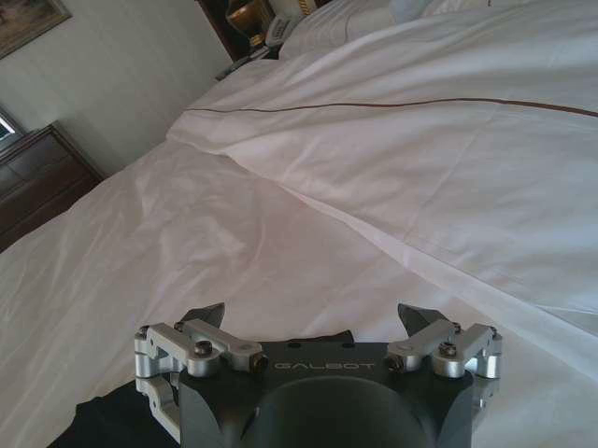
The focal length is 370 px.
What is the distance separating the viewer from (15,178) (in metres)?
2.433

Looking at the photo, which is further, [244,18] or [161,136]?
[161,136]

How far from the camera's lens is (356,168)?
0.473 metres

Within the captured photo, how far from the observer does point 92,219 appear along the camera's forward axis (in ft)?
3.555

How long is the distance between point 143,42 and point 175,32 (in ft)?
0.904

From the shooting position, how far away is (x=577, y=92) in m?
0.343

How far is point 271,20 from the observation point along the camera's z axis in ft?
7.497

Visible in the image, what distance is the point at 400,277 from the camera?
15.18 inches

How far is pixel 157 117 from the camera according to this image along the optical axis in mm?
3151

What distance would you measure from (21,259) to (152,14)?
254.0 cm

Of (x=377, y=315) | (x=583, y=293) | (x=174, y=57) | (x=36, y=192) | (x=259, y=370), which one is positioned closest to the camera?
(x=259, y=370)

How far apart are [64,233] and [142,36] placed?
2.429 metres

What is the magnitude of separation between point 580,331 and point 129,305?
1.977ft

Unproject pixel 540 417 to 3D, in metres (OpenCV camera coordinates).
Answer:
(0.165, 0.128, 0.243)

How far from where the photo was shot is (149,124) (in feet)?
10.298

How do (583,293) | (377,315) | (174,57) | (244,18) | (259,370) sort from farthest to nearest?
(174,57)
(244,18)
(377,315)
(583,293)
(259,370)

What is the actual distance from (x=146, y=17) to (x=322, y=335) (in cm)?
330.7

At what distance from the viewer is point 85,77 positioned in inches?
111.17

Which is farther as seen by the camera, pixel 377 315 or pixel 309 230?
pixel 309 230

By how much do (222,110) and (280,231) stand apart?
1.882 ft

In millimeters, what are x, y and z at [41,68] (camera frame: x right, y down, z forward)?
(-1868, -1173, 2679)

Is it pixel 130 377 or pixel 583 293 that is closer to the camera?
pixel 583 293

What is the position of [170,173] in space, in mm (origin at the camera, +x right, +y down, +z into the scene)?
(-342, -149, 1009)
